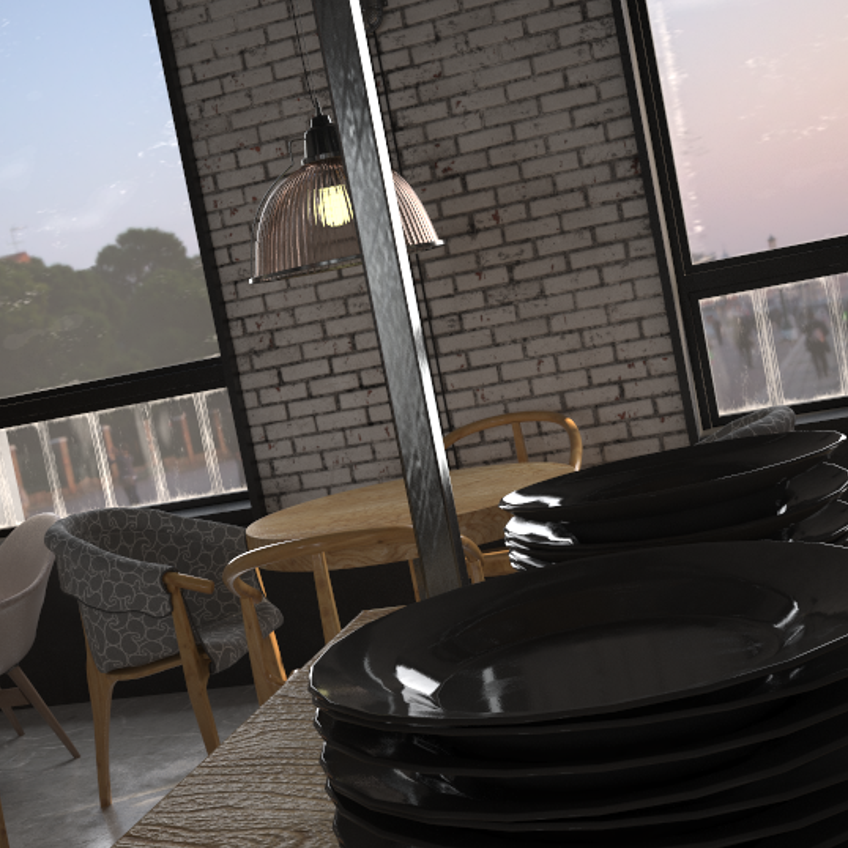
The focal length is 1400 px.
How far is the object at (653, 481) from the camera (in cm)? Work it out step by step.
Edges: (502, 507), (843, 441)
Actual size ≈ 26.3 cm
Apparent size = √((843 - 502)² + (507 - 441)²) = 347 px
Distance from the camera = focal length × actual size / apparent size = 1400 × 26.3 / 347 = 106.1 cm
